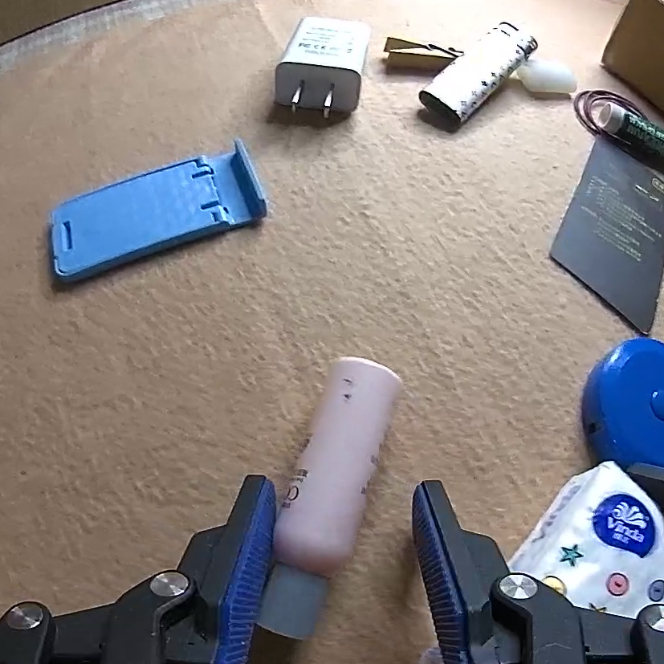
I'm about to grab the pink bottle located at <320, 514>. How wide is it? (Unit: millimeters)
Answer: 19 mm
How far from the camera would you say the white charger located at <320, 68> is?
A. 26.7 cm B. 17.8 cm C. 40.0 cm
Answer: B
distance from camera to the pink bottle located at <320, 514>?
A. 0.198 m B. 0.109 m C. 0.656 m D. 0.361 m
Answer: B
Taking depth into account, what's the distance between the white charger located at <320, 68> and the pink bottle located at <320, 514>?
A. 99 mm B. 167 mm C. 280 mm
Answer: B
